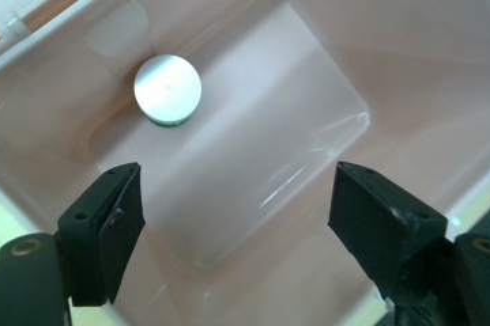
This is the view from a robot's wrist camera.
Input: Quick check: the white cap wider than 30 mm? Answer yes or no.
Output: yes
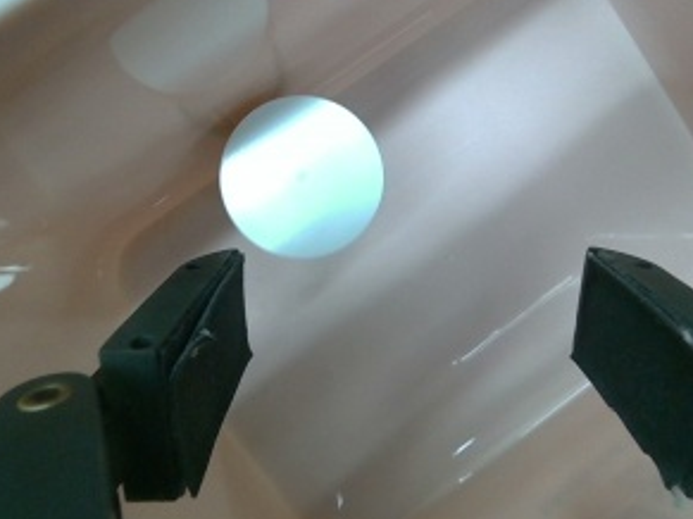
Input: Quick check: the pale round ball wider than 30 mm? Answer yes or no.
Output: yes
